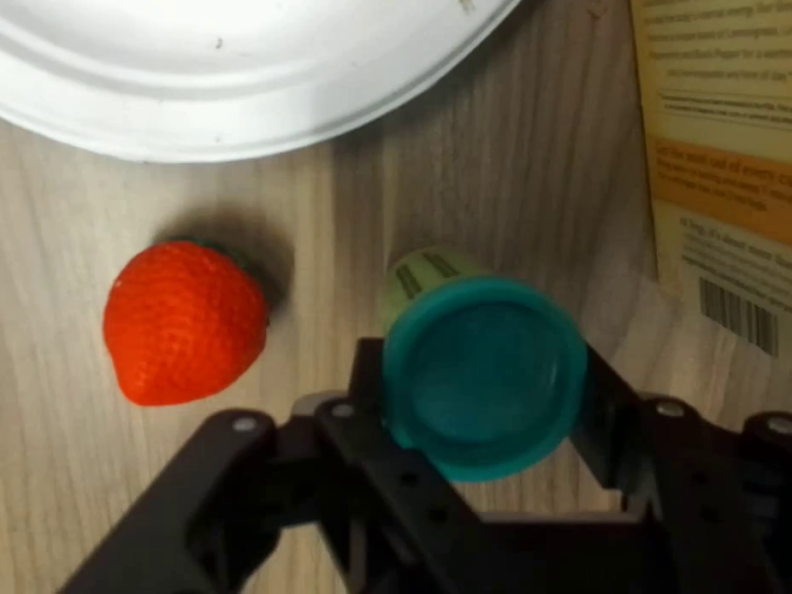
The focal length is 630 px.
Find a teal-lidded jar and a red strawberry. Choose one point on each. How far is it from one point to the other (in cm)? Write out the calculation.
Teal-lidded jar: at (493, 359), depth ≈ 15.0 cm
Red strawberry: at (184, 324), depth ≈ 16.0 cm
Difference in the image plane ≈ 7.7 cm
Depth difference = 16.0 - 15.0 = 1.0 cm
Straight-line distance = √(difference in the image plane² + depth difference²) = √(7.7² + 1.0²) = 7.8 cm
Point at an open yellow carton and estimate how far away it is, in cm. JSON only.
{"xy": [740, 149], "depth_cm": 15.0}
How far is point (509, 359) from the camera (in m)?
0.150
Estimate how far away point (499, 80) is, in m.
0.185
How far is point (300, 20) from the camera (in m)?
0.170
